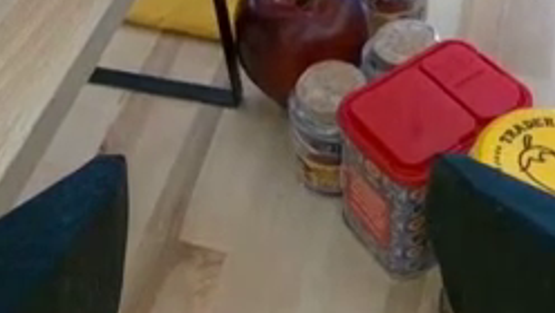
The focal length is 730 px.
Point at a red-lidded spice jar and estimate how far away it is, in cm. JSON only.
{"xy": [412, 117], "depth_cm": 27.2}
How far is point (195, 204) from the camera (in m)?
0.357
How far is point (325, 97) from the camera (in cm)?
31.3
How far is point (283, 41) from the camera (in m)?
0.335
